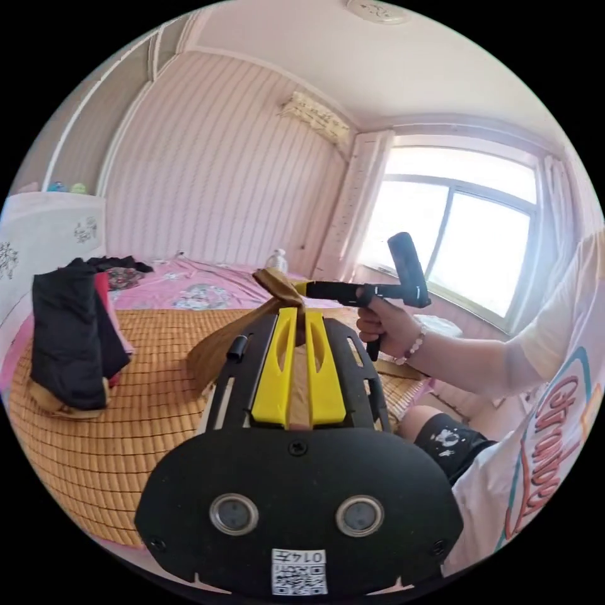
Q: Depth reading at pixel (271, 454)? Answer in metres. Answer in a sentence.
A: From the viewpoint of this photo, pixel (271, 454) is 0.04 m away.
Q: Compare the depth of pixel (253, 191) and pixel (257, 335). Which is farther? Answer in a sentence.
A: Between pixel (253, 191) and pixel (257, 335), the object deeper in the scene is pixel (253, 191).
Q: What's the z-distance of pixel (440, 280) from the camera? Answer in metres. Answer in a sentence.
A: From where the picture was taken, pixel (440, 280) is about 1.43 m away.
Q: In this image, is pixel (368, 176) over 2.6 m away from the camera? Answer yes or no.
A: No.
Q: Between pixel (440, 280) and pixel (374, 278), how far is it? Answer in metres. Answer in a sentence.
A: In the real scene, pixel (374, 278) and pixel (440, 280) are separated by 0.71 m, point to point.
